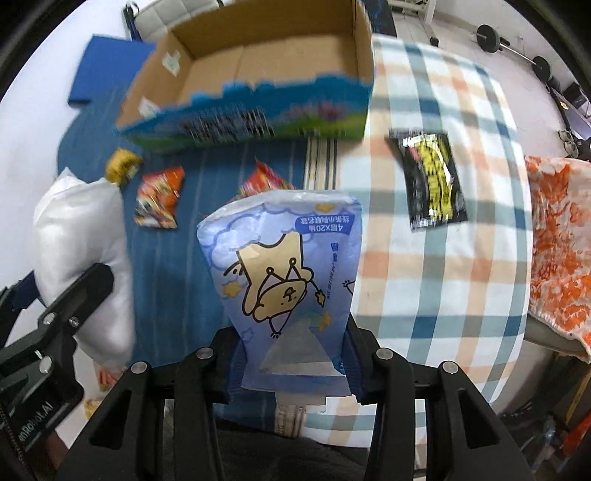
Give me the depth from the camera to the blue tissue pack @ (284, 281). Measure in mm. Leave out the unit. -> 82
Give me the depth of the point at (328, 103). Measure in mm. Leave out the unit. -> 201
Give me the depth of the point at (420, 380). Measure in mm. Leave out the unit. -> 61
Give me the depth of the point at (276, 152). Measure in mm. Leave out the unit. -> 295
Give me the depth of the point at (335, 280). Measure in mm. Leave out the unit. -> 83
